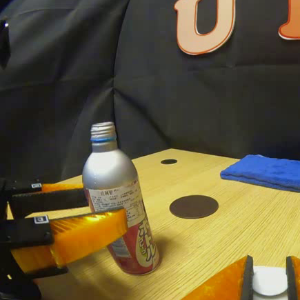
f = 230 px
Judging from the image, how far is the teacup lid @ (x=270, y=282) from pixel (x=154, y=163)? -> 61.8 centimeters.
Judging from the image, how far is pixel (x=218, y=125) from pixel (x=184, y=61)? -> 27.4 centimeters.
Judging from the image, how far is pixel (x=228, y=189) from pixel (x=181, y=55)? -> 52.1 centimeters.
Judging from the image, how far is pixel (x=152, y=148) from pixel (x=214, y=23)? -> 57.9 centimeters.
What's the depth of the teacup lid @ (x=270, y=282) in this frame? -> 9.6 centimeters.
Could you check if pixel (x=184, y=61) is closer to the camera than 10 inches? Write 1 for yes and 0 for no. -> 0
